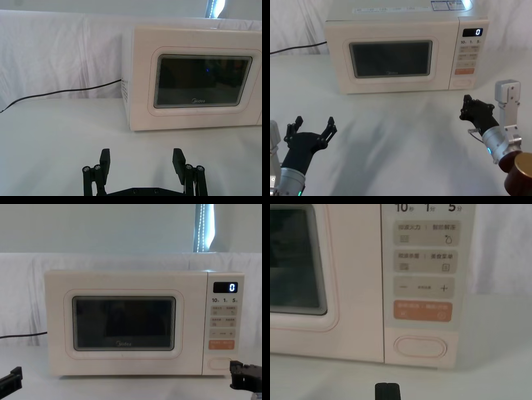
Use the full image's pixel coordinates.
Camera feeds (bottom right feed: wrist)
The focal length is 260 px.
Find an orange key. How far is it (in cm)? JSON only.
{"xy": [423, 311], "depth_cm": 26.4}
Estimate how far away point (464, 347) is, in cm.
34.7
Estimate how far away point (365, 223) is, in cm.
23.4
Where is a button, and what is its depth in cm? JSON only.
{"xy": [420, 347], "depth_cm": 28.6}
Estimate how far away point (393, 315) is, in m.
0.273
